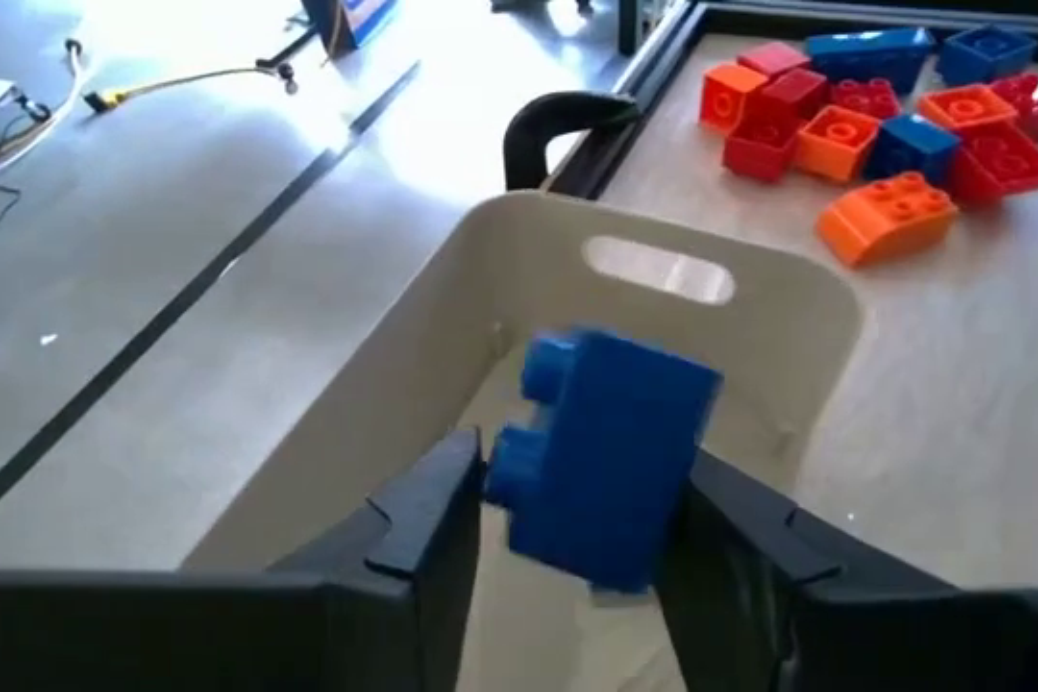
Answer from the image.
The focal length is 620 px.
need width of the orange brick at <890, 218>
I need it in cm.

About 3.8 centimeters, judging by the image.

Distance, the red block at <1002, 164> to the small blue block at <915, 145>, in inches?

I get 1.7 inches.

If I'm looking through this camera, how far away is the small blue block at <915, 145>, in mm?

I'd estimate 300 millimeters.

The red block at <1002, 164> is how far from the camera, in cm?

Depth: 30.0 centimeters.

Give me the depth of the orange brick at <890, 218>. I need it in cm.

That's 28.4 centimeters.

